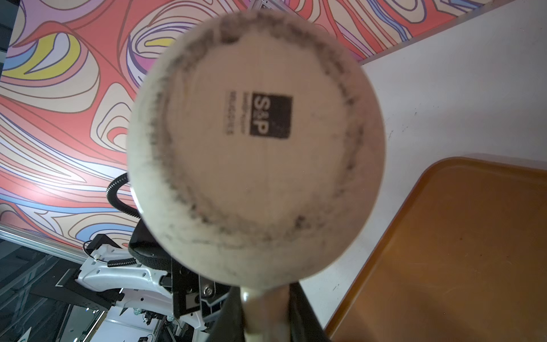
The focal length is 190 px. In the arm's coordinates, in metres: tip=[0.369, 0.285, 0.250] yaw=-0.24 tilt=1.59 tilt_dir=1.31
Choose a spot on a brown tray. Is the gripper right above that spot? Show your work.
Brown tray: at (451, 280)
Spot straight below the gripper: below the picture
Offset right in the picture: about 0.021 m
Offset up in the picture: about 0.073 m
Picture right, in the arm's axes = (cos(yaw), sin(yaw)) = (cos(-0.24), sin(-0.24)) = (0.971, -0.238)
Picture up, in the arm's axes = (-sin(yaw), cos(yaw)) = (0.238, 0.971)
Move = offset right * picture right + offset up * picture up = 0.021 * (0.971, -0.238) + 0.073 * (0.238, 0.971) = (0.038, 0.066) m
Goal = tip + move = (0.369, 0.285) + (0.038, 0.066) = (0.407, 0.351) m
Length of the move = sqrt(0.038^2 + 0.066^2) = 0.076 m
Lined up (within 0.02 m)? 0.076 >= 0.02, so no
